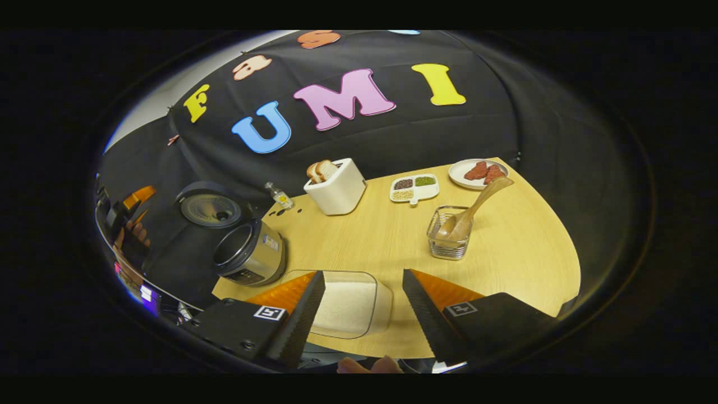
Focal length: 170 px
Q1. How far off is the holder at (448, 251) from whoever took this picture in centimetres? Leave out the unit.
A1. 27.7

Q2. Between the spoon at (477, 205) and the rice tub at (351, 306), how much farther out is the latter in centimetres? Leave out the unit.
A2. 8.4

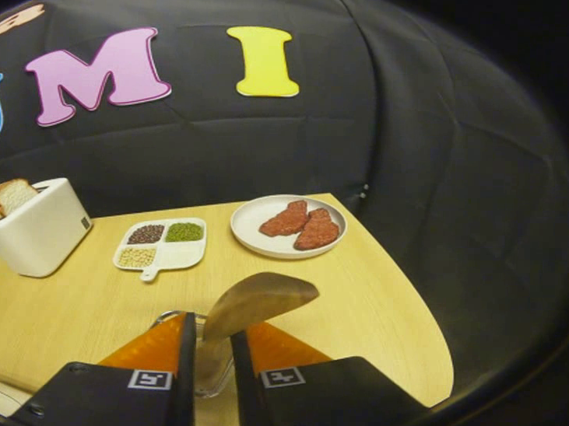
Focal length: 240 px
Q3. How far off is the surface at (364, 340) from whoever took this picture in centimetres? Leave out the unit.
A3. 22.4

Q4. Between the white toaster at (38, 228) and the surface at (211, 127), how much farther out is the latter in centimetres? Leave out the unit.
A4. 29.7

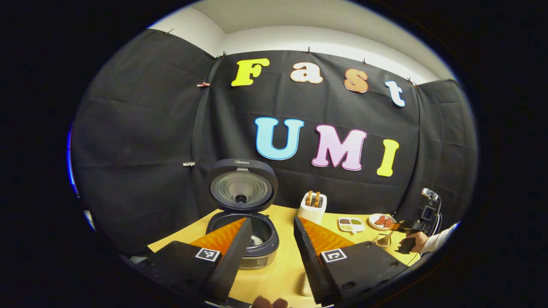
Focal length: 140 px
Q5. How far off is the surface at (207, 158) from whoever took this picture in centimetres? Leave out the unit.
A5. 102.0

Q6. Between the surface at (376, 113) and the surface at (213, 160), how much farther out is the latter in centimetres? Leave out the unit.
A6. 27.3

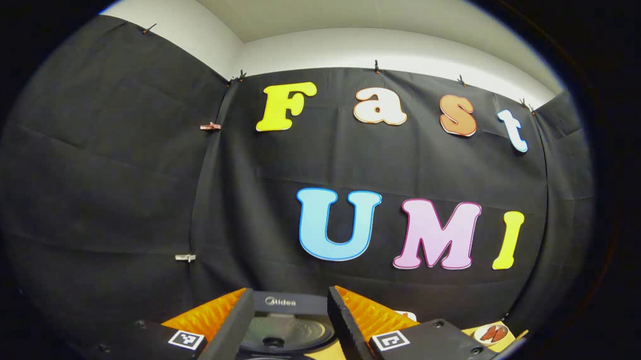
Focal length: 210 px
Q7. How far off is the surface at (382, 309) from whoever took this picture in centimetres? Leave out the unit.
A7. 9.6

Q8. Between the surface at (198, 231) and the surface at (297, 63), how much farther out is the latter in centimetres? Leave out the unit.
A8. 27.1

